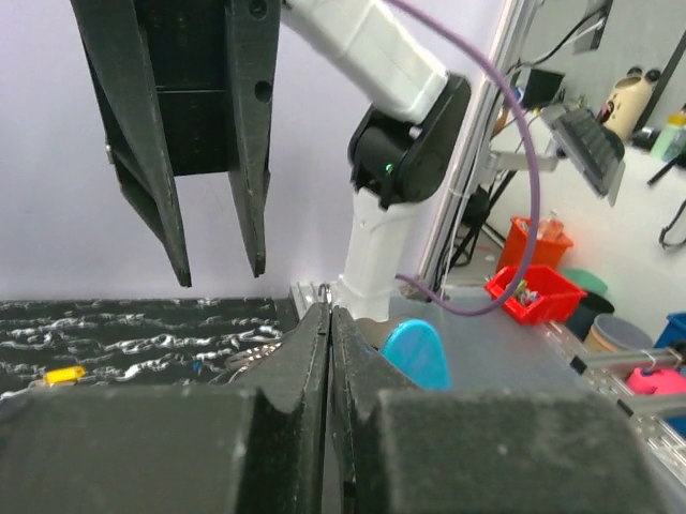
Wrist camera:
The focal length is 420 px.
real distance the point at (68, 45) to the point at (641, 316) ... 258.7 centimeters
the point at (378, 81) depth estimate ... 35.4 centimeters
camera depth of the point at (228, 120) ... 20.5 centimeters
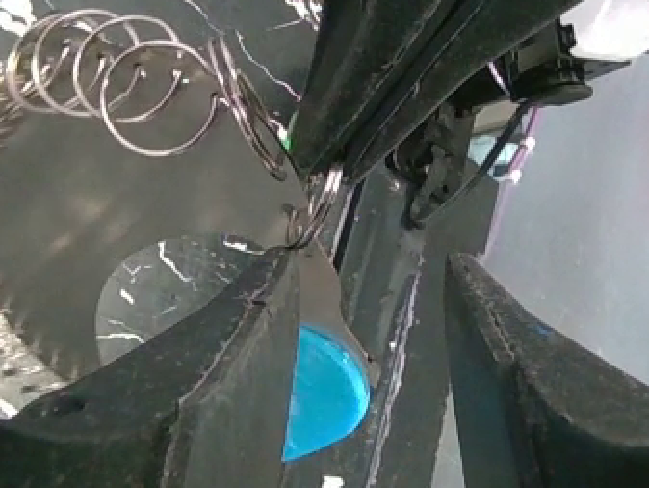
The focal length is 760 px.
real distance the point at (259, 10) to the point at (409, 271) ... 20.1 centimeters
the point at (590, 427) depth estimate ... 6.4 centimeters
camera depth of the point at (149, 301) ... 40.0 centimeters
